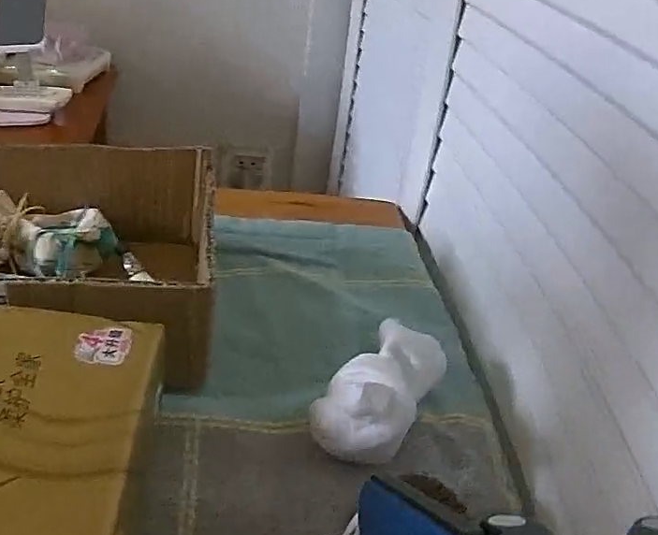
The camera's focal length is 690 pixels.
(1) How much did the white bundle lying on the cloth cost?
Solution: I can't tell its price from the photo.
(2) Estimate how far the yellow carton at <29, 447> lies from the teal mat at <292, 270> in the physical scene. [centimetres] Just the number.
Solution: 23.9
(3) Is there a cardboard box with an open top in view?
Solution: Yes, there is.
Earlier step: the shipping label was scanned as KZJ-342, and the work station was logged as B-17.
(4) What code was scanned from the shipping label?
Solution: KZJ-342
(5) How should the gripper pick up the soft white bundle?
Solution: Gently, around its narrow middle.
(6) Is the spot at <631, 223> less than 50 cm out from the lens? True or false?
Solution: True.
(7) depth from camera for the yellow carton at <29, 447>
[centimetres] Just the number.
Solution: 20.9
